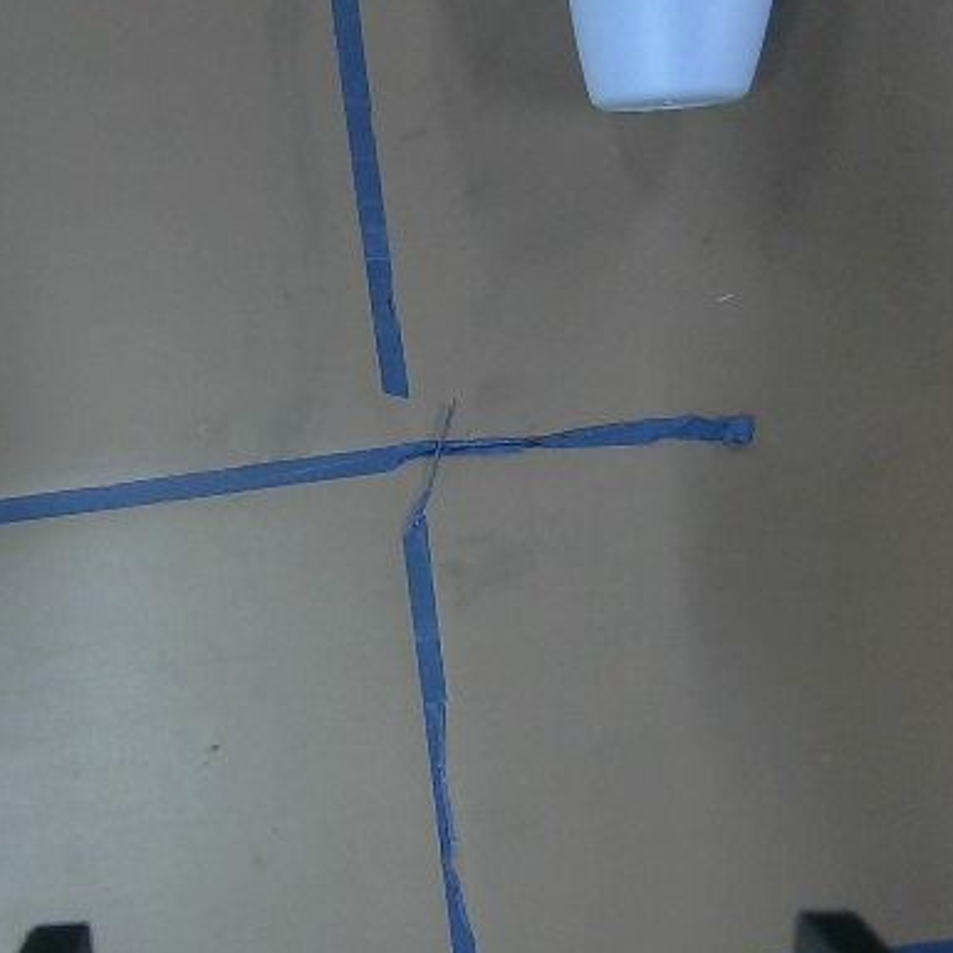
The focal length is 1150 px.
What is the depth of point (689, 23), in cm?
36.0
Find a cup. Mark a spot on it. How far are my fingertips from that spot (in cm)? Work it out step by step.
Where the fingertips would meet: pixel (437, 945), depth ≈ 16.0 cm
Cup: pixel (674, 11), depth ≈ 35.9 cm
Ahead = object depth - fingertip depth = 35.9 - 16.0 = 19.9 cm
Right of the fingertips ≈ 8.9 cm
Down from the fingertips ≈ -22.0 cm
Straight-line distance = √(ahead² + right² + down²) = √(19.9² + 8.9² + (-22.0)²) = 31.0 cm
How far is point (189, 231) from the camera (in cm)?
43.5
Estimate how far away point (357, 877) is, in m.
0.480
